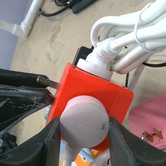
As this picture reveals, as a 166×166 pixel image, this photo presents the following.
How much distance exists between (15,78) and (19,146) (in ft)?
0.333

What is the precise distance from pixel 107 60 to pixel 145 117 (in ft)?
0.362

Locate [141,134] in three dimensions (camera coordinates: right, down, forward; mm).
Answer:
(71, 62, 231)

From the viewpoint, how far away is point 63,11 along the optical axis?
1.584 ft

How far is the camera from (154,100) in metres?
0.228

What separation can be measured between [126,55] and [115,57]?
0.011m

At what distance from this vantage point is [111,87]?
0.156m

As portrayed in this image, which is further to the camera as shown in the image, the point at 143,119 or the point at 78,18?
the point at 78,18

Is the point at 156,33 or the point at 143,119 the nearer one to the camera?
the point at 156,33

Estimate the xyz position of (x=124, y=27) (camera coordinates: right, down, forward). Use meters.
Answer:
(0.031, -0.040, 0.142)

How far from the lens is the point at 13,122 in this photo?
0.570 ft

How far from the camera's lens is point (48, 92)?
174 mm

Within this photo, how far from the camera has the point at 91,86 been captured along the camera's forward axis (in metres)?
0.154

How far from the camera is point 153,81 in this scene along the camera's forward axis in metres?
0.251

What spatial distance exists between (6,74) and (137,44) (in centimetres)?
11.3

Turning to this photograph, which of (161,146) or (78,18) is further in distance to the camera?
(78,18)

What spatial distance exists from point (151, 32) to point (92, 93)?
66mm

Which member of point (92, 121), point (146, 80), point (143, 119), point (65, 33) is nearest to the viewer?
point (92, 121)

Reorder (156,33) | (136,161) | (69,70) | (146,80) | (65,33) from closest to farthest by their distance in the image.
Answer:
(136,161), (156,33), (69,70), (146,80), (65,33)

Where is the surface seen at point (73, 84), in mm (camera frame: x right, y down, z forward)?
(-7, 1, 152)

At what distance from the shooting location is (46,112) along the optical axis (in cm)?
45.2

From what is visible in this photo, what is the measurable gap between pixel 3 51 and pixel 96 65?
0.650m

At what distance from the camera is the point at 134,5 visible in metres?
0.302
